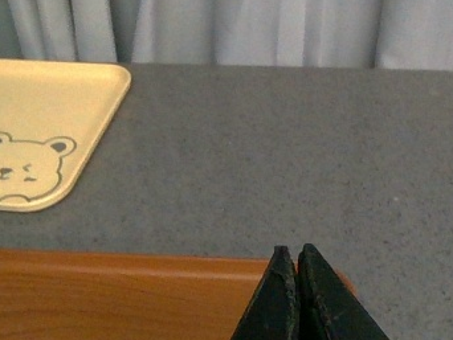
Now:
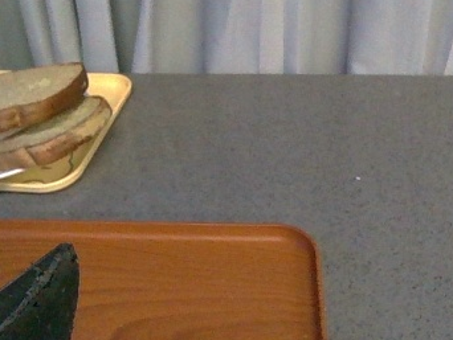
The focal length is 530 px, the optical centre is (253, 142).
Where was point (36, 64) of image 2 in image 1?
[23, 51]
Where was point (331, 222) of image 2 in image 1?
[368, 256]
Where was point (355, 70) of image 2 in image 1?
[385, 63]
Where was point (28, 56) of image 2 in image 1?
[14, 41]
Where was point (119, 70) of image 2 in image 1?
[118, 59]
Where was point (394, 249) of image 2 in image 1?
[445, 293]
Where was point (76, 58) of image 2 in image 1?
[68, 46]
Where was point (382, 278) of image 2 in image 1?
[433, 333]
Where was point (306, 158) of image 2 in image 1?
[334, 171]
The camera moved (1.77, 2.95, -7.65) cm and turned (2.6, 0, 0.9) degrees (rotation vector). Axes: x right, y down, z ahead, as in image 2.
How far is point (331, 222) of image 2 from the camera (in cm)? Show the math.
In image 1: (368, 256)
Lens distortion: small
Without the rotation = (368, 256) rotated by (-2.6, 0, -0.9) degrees = (371, 280)
Parallax in y = 280 - 222 = 58 px
Pixels from centre = 280 - 142 = 138 px
Depth = (focal length * move down - pixels from centre * move ahead) / parallax = (530 * 2.95 - 138 * (-7.65)) / 58 = (1563.5 - (-1055.7)) / 58 = 2619.2 / 58 = 45.2 cm
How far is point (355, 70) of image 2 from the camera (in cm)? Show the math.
In image 1: (385, 63)
Lens distortion: small
Without the rotation = (385, 63) rotated by (-2.6, 0, -0.9) degrees = (383, 85)
Parallax in x = 383 - 355 = 28 px
Pixels from centre = 383 - 253 = 130 px
Depth = (focal length * move right - pixels from centre * move ahead) / parallax = (530 * 1.77 - 130 * (-7.65)) / 28 = (938.1 - (-994.5)) / 28 = 1932.6 / 28 = 69.0 cm
